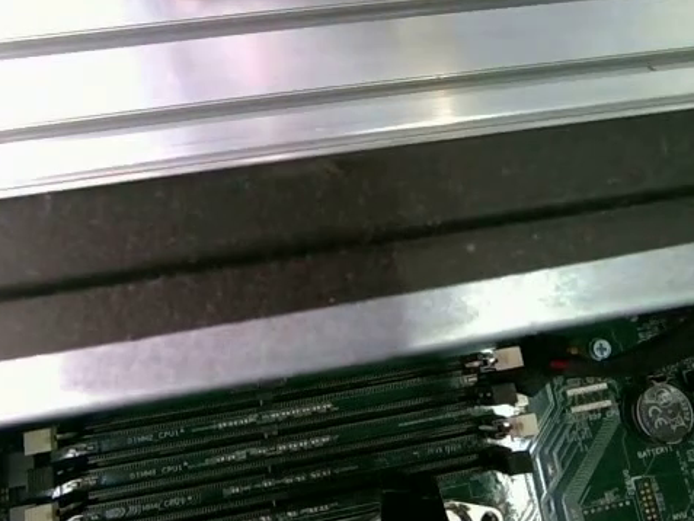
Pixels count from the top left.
**Question:** From this vantage point, how far off is the spot at pixel (124,466)? Answer in inches. Answer in JSON.
**Answer:** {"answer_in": 7.1}

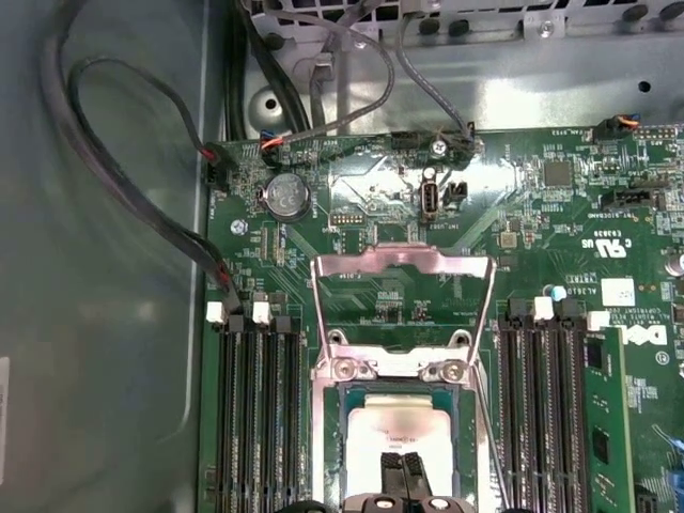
**Question:** From this vantage point, how far off is the spot at pixel (487,322)? Answer in inches. Answer in JSON.
**Answer:** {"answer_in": 7.3}

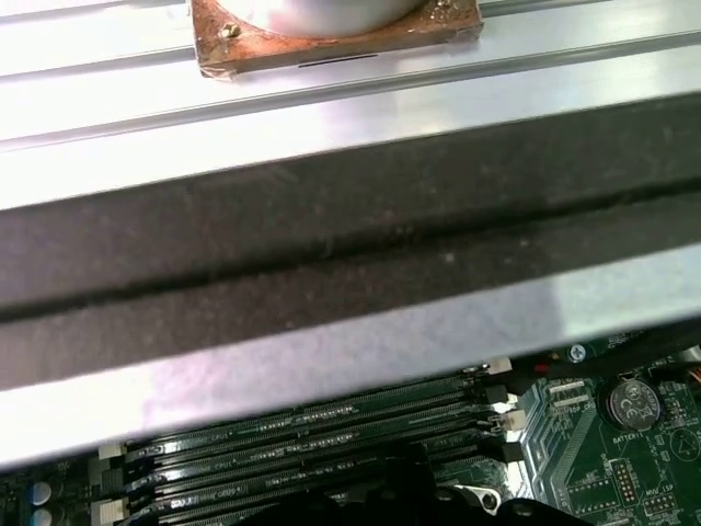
**Question:** From this vantage point, how far off is the spot at pixel (179,36)? Answer in inches. Answer in JSON.
**Answer:** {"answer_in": 9.5}

